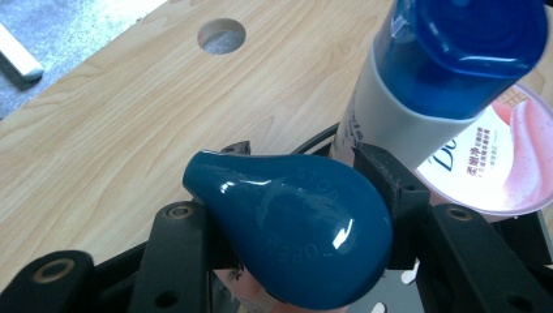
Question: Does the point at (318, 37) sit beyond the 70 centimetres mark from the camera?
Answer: no

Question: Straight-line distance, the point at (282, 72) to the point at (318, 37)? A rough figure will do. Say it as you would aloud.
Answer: six centimetres

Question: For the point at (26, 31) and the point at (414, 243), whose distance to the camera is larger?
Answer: the point at (26, 31)

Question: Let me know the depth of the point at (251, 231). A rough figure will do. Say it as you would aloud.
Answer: seven centimetres

